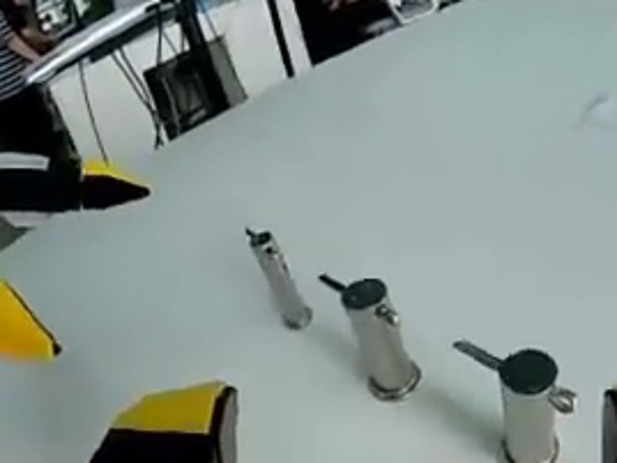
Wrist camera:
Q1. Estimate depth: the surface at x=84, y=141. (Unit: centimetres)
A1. 196.9 centimetres

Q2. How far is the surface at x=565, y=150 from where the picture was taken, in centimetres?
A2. 35.3 centimetres

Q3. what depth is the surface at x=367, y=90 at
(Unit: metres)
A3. 0.579 metres

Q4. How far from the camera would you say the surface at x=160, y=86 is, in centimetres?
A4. 222.0 centimetres

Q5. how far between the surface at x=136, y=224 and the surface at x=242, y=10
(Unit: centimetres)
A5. 181.4 centimetres

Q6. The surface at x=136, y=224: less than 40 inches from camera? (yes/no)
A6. yes

